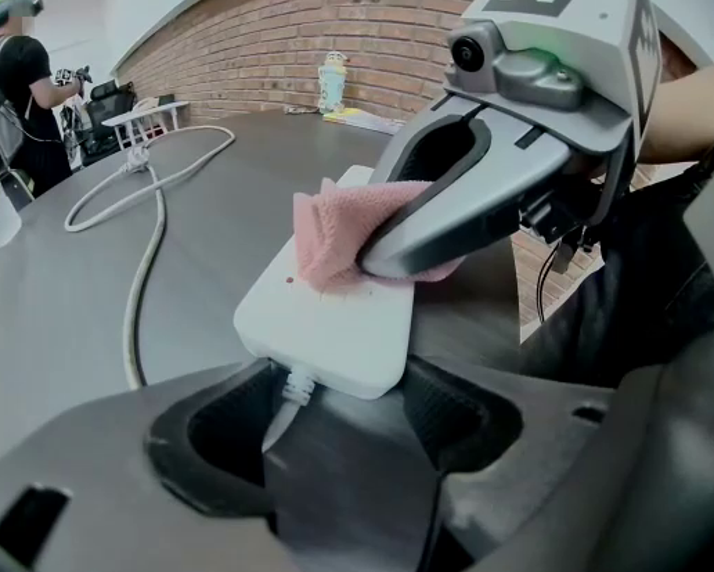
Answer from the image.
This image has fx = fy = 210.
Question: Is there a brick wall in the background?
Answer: Yes, there is.

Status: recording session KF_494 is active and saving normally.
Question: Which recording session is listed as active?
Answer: The active recording session is KF_494.

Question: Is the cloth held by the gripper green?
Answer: No, the cloth is pink.

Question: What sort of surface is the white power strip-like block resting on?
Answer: It is resting on a dark grey tabletop.

Question: Determine the additional camera distance of point (443, 346) over the cloth located at (334, 226).
Answer: 0.036 m.

